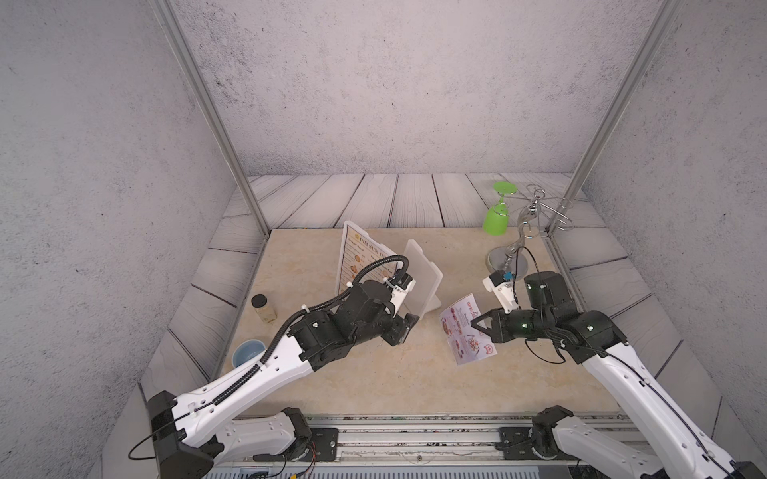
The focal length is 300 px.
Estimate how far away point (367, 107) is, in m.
0.907
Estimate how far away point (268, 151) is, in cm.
101.3
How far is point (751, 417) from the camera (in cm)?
58.0
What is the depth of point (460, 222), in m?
1.254
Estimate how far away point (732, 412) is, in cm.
60.9
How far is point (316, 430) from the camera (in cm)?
76.3
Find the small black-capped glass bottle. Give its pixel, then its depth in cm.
(259, 301), 91.0 cm
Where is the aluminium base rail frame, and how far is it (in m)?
(399, 446), 0.758 m
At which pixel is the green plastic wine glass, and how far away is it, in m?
(496, 218), 1.024 m
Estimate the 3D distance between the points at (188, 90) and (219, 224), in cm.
37.6
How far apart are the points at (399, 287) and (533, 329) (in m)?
0.275
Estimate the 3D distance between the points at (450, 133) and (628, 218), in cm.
58.0
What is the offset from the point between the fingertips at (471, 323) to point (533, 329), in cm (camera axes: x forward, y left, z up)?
-11.9, -9.0, 1.8
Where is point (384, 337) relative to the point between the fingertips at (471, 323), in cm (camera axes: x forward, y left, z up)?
-8.7, 20.3, -0.6
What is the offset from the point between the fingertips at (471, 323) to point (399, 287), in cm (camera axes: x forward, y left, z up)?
-11.8, 17.3, 10.0
